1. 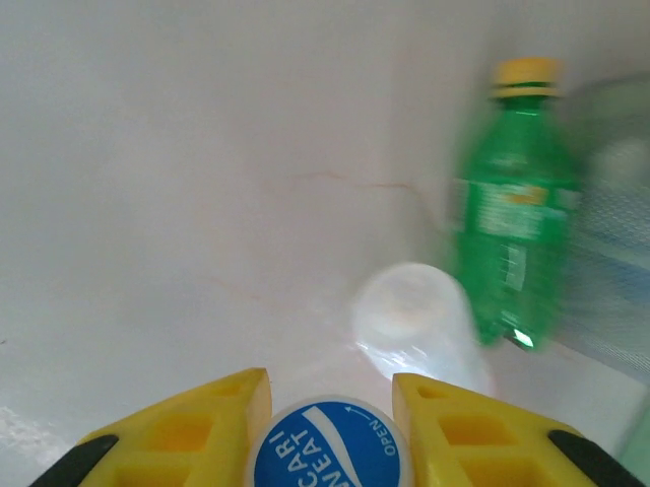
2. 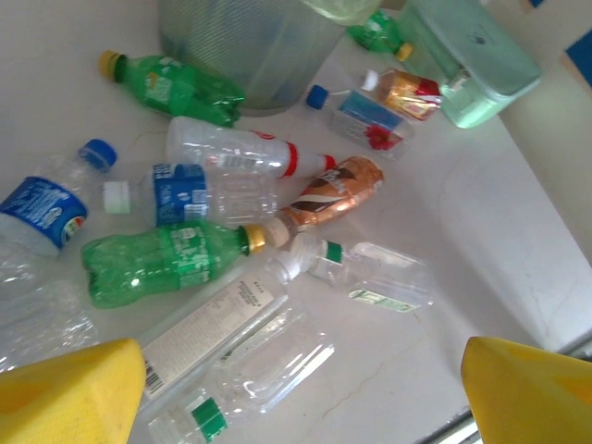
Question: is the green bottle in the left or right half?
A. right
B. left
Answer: B

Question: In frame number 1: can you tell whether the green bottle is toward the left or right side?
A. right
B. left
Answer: A

